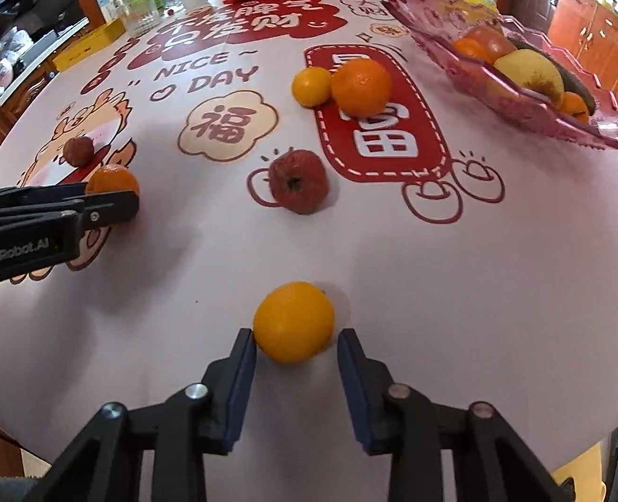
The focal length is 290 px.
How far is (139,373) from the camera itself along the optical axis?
0.123 meters

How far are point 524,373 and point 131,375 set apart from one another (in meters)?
0.212

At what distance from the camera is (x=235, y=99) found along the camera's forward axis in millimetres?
217

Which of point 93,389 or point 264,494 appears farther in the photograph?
point 93,389

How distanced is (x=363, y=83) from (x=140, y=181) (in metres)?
0.170

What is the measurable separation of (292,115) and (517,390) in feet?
0.759

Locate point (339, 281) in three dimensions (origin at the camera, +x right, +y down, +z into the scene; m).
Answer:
(0.015, 0.015, 0.141)

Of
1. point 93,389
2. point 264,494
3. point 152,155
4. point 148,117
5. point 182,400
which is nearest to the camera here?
point 182,400

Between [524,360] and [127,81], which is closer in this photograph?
[524,360]

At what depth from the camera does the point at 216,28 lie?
12.73 inches

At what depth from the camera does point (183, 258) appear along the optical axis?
15.1cm

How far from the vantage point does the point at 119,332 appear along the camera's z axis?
0.435ft

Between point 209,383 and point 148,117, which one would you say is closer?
point 209,383

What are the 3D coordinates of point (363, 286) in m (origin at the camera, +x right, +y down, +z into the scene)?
(0.027, 0.017, 0.139)

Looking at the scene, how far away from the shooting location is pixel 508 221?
5.99 inches

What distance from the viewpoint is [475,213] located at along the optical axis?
0.155m

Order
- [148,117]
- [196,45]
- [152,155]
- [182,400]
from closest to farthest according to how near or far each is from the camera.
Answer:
1. [182,400]
2. [152,155]
3. [148,117]
4. [196,45]

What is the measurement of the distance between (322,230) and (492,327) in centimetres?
10.7

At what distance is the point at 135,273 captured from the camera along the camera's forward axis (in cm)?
14.9

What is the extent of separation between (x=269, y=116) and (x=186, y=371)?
0.182 meters

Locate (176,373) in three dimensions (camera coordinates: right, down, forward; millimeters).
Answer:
(-66, 61, 123)

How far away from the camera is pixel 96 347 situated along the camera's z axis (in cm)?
12.8

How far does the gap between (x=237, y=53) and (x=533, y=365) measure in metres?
0.381
